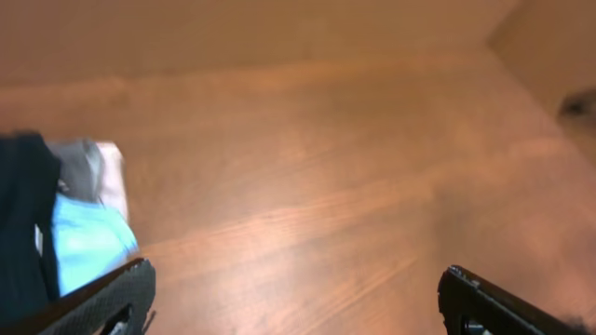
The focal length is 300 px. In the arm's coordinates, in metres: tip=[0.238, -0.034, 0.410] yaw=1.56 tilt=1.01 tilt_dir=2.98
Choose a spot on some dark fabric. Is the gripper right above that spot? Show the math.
Dark fabric: pixel (30, 166)
Going straight down, the gripper lands at: (230, 331)
Gap right in the image ~ -0.258 m
Gap up in the image ~ 0.159 m
Image right, in the arm's axes = (cos(yaw), sin(yaw)) = (cos(1.56), sin(1.56)) = (0.011, 1.000)
Image up, in the arm's axes = (-sin(yaw), cos(yaw)) = (-1.000, 0.011)
Move = gap right * image right + gap up * image up = -0.258 * (0.011, 1.000) + 0.159 * (-1.000, 0.011) = (-0.162, -0.256) m
Goal = tip + move = (0.238, -0.034) + (-0.162, -0.256) = (0.076, -0.290) m
Length of the move = sqrt((-0.162)**2 + (-0.256)**2) = 0.303 m
Lined up (within 0.02 m)? 0.303 >= 0.02, so no
